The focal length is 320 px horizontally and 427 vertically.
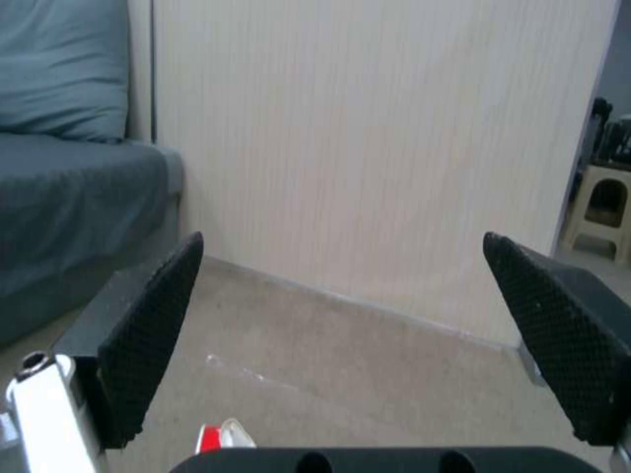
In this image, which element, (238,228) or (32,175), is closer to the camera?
(32,175)

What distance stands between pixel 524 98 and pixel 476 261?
35.0cm

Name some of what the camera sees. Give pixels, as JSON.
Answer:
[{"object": "cup", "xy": [224, 436]}]

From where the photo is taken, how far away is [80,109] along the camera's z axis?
0.942 metres

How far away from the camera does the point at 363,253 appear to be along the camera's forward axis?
40.35 inches

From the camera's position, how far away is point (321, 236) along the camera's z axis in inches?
41.40

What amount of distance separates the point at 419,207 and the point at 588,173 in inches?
69.81

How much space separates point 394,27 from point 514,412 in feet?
2.561

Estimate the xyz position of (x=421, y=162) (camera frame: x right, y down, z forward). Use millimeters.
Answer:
(304, -161, 914)

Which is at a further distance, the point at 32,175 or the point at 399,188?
the point at 399,188

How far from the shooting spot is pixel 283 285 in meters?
1.086

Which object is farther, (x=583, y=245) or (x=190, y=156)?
(x=583, y=245)

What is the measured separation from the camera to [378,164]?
950 mm

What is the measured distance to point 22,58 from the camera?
0.914 metres

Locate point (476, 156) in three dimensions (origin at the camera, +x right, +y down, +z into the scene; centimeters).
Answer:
(44.0, -16.6, 87.0)

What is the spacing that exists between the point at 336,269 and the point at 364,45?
0.518 m

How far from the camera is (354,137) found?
37.40 inches

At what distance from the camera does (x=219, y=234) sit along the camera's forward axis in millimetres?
1154
